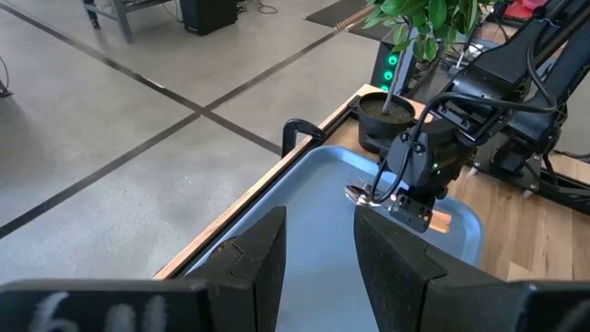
[INFO] wrist-cam fingertip alignment to the tray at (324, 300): Right 1 inch, down 11 inches
[INFO] the tray ahead of fingertips along the tool axis: 10 inches
